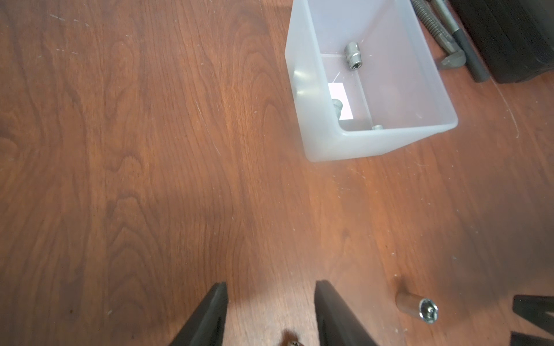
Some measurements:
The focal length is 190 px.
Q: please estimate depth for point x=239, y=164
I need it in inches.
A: 7.3 inches.
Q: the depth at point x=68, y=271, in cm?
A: 13.9 centimetres.
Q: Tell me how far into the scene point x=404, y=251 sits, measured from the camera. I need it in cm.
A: 19.8 centimetres.
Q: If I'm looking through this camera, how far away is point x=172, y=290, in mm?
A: 149 millimetres.
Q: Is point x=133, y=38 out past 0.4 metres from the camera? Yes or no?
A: No.
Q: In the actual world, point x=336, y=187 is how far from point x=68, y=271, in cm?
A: 22.7 centimetres.
